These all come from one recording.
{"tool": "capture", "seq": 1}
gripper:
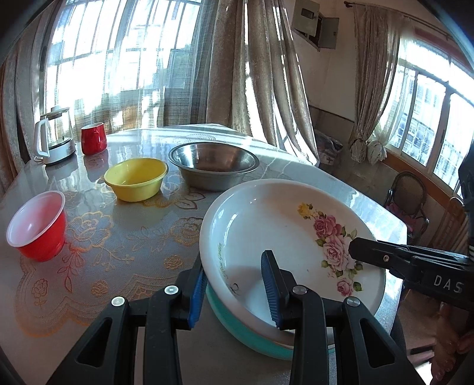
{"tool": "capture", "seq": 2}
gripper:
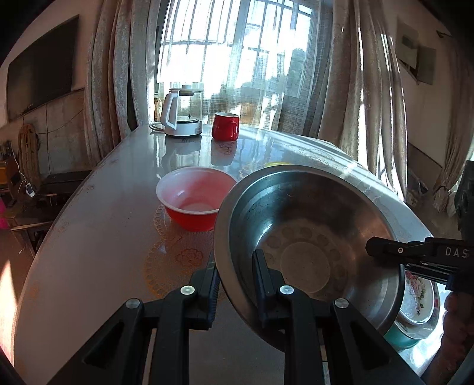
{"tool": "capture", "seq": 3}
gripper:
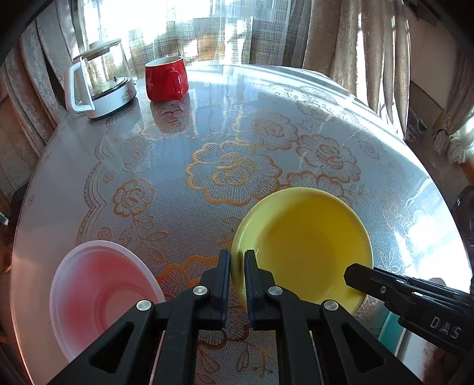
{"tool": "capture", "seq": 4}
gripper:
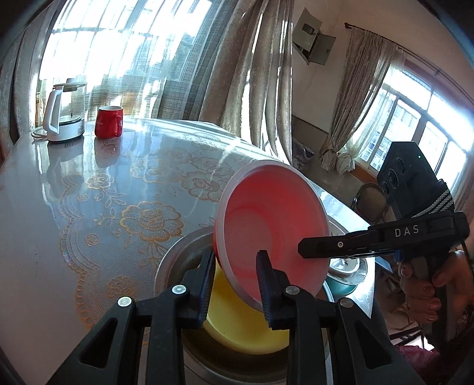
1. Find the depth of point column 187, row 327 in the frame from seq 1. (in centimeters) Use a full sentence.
The camera sees point column 187, row 327 in the frame from seq 1 at a depth of 6 centimeters.
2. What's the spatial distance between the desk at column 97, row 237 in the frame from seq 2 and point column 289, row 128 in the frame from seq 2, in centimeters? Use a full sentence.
Measured in 3D, the distance from the desk at column 97, row 237 in the frame from seq 2 to point column 289, row 128 in the frame from seq 2 is 115 centimeters.
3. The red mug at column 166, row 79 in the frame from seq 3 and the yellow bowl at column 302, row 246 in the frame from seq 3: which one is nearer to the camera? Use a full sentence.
Of the yellow bowl at column 302, row 246 in the frame from seq 3 and the red mug at column 166, row 79 in the frame from seq 3, the one nearer the lens is the yellow bowl.
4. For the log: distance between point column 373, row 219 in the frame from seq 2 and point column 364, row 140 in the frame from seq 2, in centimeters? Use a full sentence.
The 3D distance between point column 373, row 219 in the frame from seq 2 and point column 364, row 140 in the frame from seq 2 comes to 100 centimeters.
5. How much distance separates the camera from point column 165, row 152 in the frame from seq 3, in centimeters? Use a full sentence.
The camera sees point column 165, row 152 in the frame from seq 3 at a depth of 23 centimeters.
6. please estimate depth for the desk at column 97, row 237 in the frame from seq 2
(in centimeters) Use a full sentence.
Judging by eye, the desk at column 97, row 237 in the frame from seq 2 is 20 centimeters from the camera.
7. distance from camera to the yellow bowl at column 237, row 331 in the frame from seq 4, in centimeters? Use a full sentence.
Looking through the camera, the yellow bowl at column 237, row 331 in the frame from seq 4 is about 15 centimeters away.
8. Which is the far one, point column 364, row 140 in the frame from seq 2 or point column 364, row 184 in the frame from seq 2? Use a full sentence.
Ranking point column 364, row 140 in the frame from seq 2 and point column 364, row 184 in the frame from seq 2 by depth, the farther comes out as point column 364, row 140 in the frame from seq 2.
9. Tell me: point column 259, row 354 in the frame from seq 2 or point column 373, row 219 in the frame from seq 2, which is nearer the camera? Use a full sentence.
Of point column 259, row 354 in the frame from seq 2 and point column 373, row 219 in the frame from seq 2, nearest the camera position is point column 259, row 354 in the frame from seq 2.
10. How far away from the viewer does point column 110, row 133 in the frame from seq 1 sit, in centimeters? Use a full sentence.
The estimated depth of point column 110, row 133 in the frame from seq 1 from the camera is 79 centimeters.
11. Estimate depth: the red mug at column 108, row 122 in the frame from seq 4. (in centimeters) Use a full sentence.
Looking through the camera, the red mug at column 108, row 122 in the frame from seq 4 is about 36 centimeters away.
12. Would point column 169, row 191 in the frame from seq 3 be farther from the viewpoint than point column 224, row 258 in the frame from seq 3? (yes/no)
yes
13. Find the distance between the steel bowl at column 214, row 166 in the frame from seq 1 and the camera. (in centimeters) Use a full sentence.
The camera sees the steel bowl at column 214, row 166 in the frame from seq 1 at a depth of 38 centimeters.
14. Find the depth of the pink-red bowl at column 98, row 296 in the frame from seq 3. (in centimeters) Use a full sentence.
The z-distance from the camera to the pink-red bowl at column 98, row 296 in the frame from seq 3 is 12 centimeters.
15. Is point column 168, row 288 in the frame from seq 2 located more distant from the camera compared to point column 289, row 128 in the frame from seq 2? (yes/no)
no
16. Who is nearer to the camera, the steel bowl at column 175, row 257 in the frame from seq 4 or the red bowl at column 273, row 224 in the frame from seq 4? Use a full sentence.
Of the steel bowl at column 175, row 257 in the frame from seq 4 and the red bowl at column 273, row 224 in the frame from seq 4, nearest the camera position is the steel bowl.
